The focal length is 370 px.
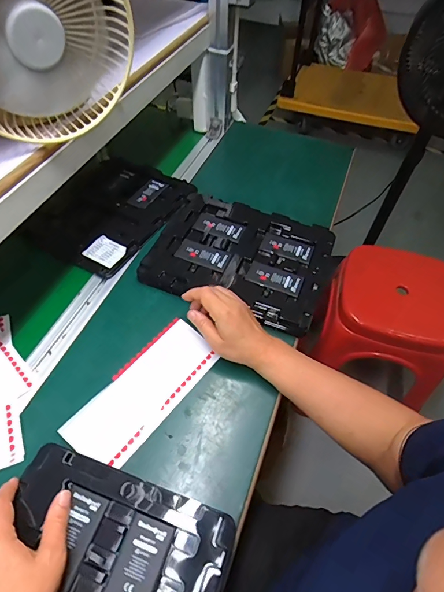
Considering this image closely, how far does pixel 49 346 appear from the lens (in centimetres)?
53.4

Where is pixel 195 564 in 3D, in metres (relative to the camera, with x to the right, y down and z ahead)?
(-0.024, 0.247, 0.344)

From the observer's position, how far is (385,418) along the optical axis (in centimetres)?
44.5

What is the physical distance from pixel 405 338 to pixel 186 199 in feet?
1.919

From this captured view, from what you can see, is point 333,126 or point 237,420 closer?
point 237,420

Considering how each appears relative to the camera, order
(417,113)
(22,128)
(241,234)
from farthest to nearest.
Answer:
(417,113), (241,234), (22,128)

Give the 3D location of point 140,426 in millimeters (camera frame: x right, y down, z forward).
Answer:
(-101, 161, 463)

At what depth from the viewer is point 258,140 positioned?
91.4cm

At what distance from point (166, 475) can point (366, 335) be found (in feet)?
2.051

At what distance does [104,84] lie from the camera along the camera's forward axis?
17.85 inches

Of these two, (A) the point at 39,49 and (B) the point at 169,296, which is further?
(B) the point at 169,296

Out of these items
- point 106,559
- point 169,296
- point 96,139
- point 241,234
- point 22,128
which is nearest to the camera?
point 106,559

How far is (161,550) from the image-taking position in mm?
352

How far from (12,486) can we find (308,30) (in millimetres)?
2601

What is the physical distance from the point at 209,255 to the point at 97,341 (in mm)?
218

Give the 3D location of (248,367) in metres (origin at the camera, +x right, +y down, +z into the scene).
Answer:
(0.036, 0.098, 0.509)

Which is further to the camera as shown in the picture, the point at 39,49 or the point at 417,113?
the point at 417,113

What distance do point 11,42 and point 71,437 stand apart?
416 millimetres

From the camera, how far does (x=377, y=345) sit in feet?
2.960

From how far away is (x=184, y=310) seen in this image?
1.794 feet

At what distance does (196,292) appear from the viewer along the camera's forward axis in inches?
20.04

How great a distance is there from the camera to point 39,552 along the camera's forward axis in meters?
0.322

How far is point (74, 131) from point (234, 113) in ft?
1.814
